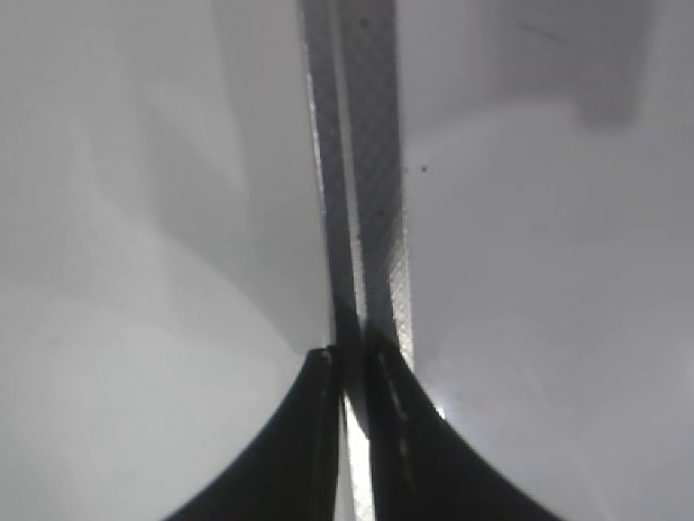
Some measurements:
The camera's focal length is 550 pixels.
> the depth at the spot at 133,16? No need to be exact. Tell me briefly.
4 inches or so.
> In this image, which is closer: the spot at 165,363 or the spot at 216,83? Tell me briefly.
That's the spot at 216,83.
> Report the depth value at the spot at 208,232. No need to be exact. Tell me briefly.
I'd say 5 inches.
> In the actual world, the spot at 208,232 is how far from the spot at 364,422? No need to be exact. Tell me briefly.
Around 2 inches, point to point.
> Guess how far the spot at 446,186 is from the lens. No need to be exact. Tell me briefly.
4 inches, roughly.
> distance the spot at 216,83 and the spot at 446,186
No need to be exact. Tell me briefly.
I'd say 2 inches.
